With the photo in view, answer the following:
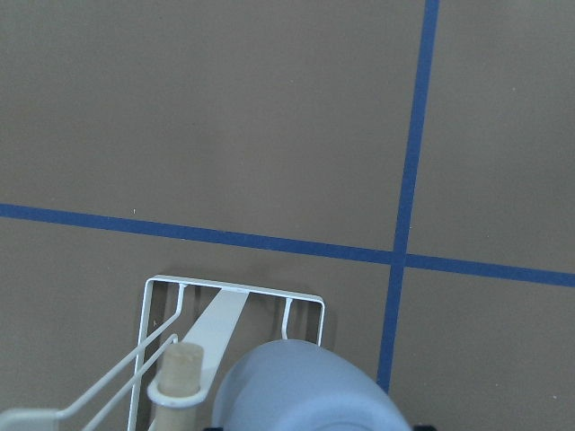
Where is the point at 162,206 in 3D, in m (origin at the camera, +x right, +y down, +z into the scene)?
(-0.095, -0.009, 0.317)

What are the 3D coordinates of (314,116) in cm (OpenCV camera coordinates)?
(2.0, -7.6, 31.1)

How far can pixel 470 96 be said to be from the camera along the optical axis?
307 millimetres

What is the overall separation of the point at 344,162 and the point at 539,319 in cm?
18.7

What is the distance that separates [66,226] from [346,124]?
227mm

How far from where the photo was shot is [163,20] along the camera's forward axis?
313 millimetres

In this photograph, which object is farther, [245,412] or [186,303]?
[186,303]

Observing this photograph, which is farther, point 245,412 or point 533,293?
point 533,293

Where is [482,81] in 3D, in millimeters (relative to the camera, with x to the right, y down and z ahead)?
(144, -100, 306)

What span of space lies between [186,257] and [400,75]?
21.0cm

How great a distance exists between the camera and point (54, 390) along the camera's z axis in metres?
0.323

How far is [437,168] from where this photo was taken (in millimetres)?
309

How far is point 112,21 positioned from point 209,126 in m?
0.108

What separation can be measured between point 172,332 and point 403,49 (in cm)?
27.5

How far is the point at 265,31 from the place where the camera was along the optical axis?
31.1 cm

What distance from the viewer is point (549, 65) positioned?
0.304m

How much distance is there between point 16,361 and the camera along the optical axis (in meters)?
0.324

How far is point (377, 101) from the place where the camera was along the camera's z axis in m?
0.309

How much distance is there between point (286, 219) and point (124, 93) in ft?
0.508

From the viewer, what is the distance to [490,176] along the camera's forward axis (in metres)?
0.308
